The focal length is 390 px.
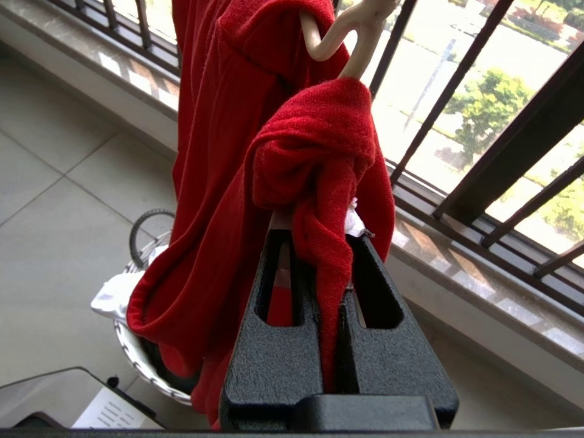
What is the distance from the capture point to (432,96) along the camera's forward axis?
30.70 inches

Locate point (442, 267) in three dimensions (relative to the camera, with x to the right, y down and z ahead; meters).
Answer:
(0.340, 0.109, 0.897)

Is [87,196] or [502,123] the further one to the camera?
[87,196]

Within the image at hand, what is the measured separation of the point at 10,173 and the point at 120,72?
19.14 inches

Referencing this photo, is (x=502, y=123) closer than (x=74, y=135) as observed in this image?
Yes

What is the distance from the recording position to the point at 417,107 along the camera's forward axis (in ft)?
2.698

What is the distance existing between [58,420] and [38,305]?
1.386ft

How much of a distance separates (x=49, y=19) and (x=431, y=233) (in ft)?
4.171

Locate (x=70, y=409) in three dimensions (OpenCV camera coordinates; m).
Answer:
(-0.409, 0.352, 0.706)

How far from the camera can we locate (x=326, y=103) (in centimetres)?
11.1

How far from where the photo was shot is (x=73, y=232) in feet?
3.689

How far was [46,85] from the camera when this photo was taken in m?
1.386

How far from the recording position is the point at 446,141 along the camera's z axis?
874 millimetres

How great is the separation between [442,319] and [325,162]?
105.1 cm

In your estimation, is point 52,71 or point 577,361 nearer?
point 577,361

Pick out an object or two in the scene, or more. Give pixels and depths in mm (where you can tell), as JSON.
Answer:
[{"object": "garment", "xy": [308, 151], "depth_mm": 108}, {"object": "hanger", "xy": [339, 37]}]

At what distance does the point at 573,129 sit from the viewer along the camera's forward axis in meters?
0.678

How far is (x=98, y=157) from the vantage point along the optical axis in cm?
126.1
